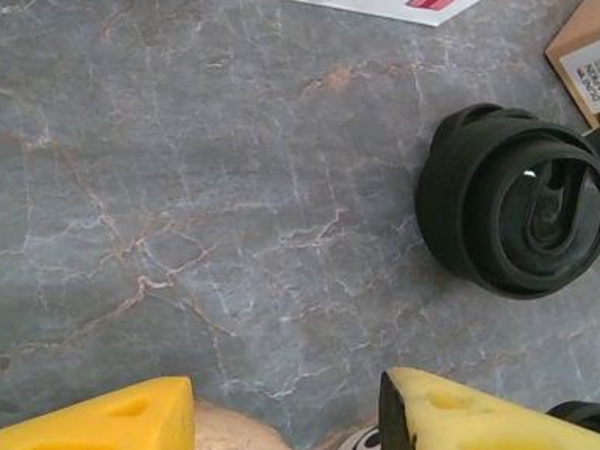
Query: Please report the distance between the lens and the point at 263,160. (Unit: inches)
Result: 11.1in.
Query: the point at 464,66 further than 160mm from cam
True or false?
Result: True.
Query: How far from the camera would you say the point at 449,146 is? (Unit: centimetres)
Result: 31.6cm.
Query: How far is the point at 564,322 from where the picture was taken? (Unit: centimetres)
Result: 39.4cm.
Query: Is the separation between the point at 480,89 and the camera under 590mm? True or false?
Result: True.
